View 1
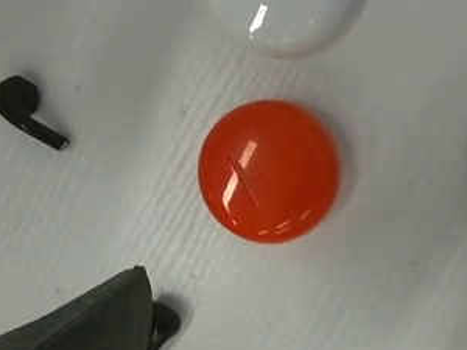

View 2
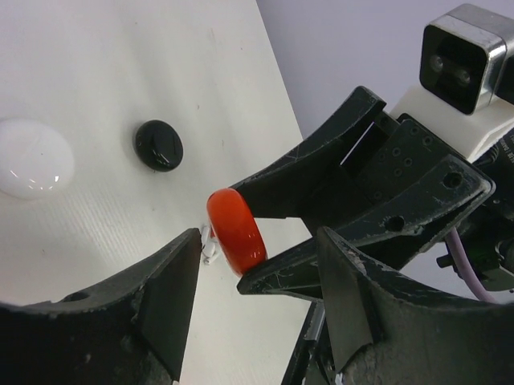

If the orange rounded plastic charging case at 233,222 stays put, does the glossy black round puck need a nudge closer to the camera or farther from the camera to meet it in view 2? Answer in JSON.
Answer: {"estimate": "closer"}
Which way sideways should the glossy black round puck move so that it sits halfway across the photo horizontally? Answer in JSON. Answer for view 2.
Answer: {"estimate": "right"}
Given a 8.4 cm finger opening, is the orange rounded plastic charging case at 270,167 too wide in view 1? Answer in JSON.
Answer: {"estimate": false}
